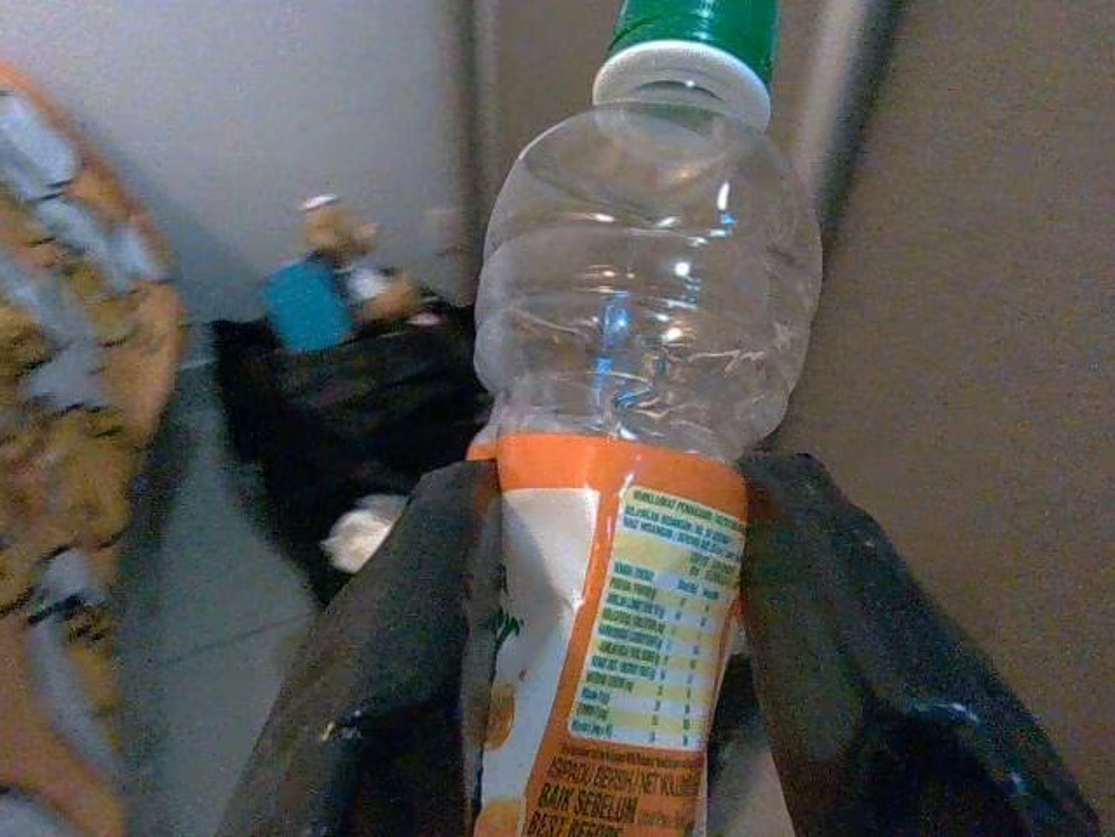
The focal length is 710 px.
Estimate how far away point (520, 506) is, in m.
0.092
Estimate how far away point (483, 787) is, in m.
0.083
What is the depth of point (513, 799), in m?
0.083
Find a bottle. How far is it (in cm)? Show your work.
Location: (652, 274)
Opposite edges: (495, 413), (779, 420)
Size in pixels = √((779 − 495)² + (420 − 413)²) = 284 px
Actual size ≈ 4.1 cm
Depth = focal length × actual size ÷ size in pixels = 710 × 4.1 ÷ 284 = 10.2 cm
